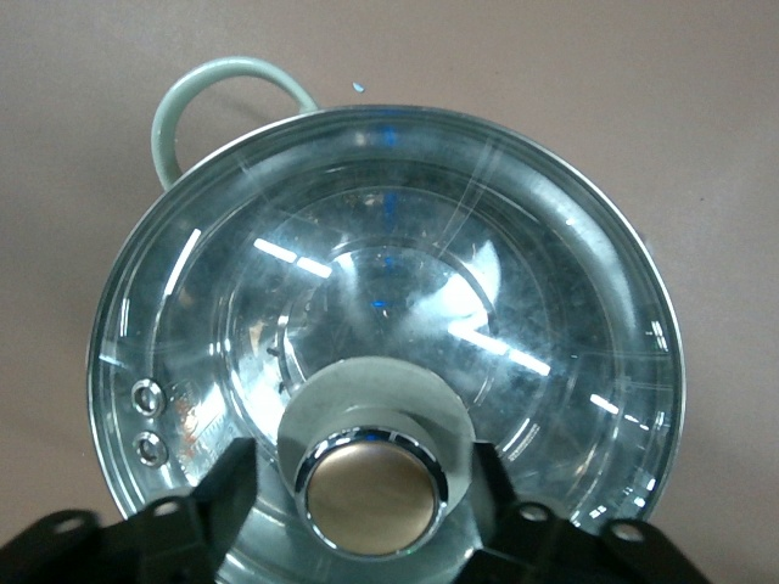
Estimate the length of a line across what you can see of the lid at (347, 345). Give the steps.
Actual size ≈ 22.8 cm
Edge pixels: (91, 345), (679, 345)
Apparent size = 679 - 91 = 588 px
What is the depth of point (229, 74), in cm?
18.3
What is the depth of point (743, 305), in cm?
31.5
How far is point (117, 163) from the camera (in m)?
0.31
